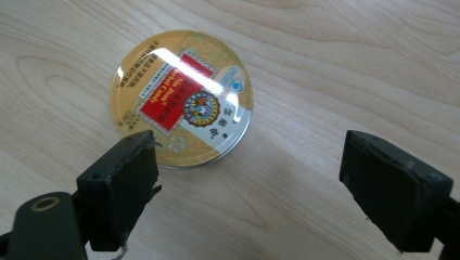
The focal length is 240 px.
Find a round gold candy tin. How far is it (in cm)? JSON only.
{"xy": [181, 94], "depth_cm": 11.4}
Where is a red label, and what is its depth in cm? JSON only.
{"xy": [163, 105], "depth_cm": 11.3}
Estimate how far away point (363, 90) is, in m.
0.143
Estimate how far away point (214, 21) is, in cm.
14.6
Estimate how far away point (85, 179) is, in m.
0.061
